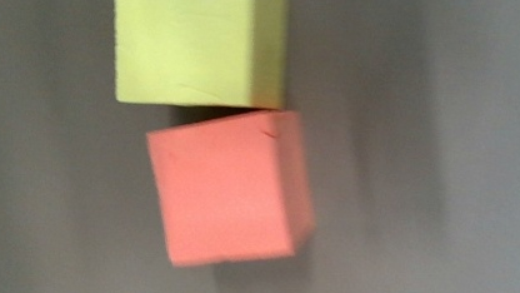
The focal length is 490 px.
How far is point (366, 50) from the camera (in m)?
0.24
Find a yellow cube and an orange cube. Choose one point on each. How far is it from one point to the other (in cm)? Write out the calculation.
Yellow cube: pixel (199, 21), depth ≈ 20.5 cm
Orange cube: pixel (231, 179), depth ≈ 21.3 cm
Gap in the image plane ≈ 6.8 cm
Depth gap = 21.3 - 20.5 = 0.8 cm
Total distance = sqrt(gap in the image plane^2 + depth gap^2) = sqrt(6.8^2 + 0.8^2) = 6.8 cm
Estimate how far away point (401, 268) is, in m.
0.26
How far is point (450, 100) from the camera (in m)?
0.23
